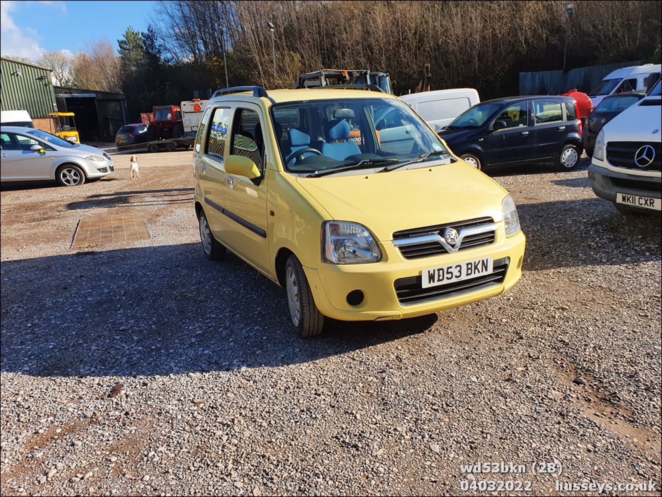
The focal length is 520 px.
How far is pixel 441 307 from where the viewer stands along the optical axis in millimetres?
3602

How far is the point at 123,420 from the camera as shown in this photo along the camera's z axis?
2922mm

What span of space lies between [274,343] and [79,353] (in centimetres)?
139

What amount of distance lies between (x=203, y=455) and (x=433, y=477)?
114cm

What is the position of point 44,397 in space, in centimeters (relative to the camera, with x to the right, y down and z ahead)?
(-165, 86, 300)

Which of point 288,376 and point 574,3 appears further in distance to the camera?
point 288,376

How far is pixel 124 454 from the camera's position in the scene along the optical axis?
8.36ft

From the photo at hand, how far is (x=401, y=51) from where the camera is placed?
21828mm

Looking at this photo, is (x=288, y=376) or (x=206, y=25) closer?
(x=288, y=376)

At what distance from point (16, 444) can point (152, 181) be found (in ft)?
45.0

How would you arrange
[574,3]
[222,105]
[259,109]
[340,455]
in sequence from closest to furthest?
1. [574,3]
2. [340,455]
3. [259,109]
4. [222,105]

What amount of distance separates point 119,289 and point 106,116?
42273 millimetres

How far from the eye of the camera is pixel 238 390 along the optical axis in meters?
3.33

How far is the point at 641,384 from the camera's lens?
121 inches

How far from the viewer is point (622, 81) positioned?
54.4 feet

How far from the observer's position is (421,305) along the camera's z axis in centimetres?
355

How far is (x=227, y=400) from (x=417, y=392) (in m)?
1.17

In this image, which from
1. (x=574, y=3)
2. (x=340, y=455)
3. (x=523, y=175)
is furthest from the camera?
(x=523, y=175)

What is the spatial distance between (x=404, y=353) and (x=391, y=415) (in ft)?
2.61

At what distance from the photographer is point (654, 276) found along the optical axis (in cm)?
476

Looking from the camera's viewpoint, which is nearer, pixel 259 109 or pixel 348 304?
pixel 348 304

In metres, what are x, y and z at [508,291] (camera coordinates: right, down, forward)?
(1.63, 0.40, 4.79)

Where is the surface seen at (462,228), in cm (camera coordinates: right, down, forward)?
(91, -14, 358)
